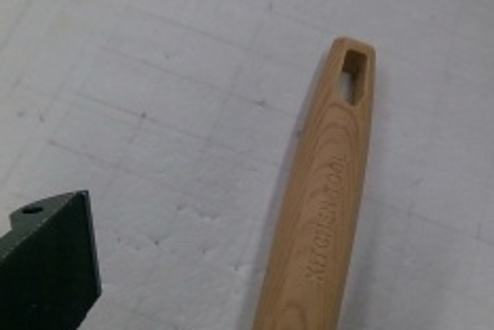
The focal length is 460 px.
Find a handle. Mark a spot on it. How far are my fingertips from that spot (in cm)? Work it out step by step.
Where the fingertips would meet: at (309, 216), depth ≈ 11.4 cm
Handle: at (319, 240), depth ≈ 12.7 cm
Ahead = object depth - fingertip depth = 12.7 - 11.4 = 1.3 cm
Right of the fingertips ≈ 0.4 cm
Down from the fingertips ≈ 0.7 cm
Distance = √(ahead² + right² + down²) = √(1.3² + 0.4² + 0.7²) = 1.5 cm
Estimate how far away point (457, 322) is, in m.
0.14
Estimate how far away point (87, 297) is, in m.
0.09
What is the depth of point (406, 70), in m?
0.17
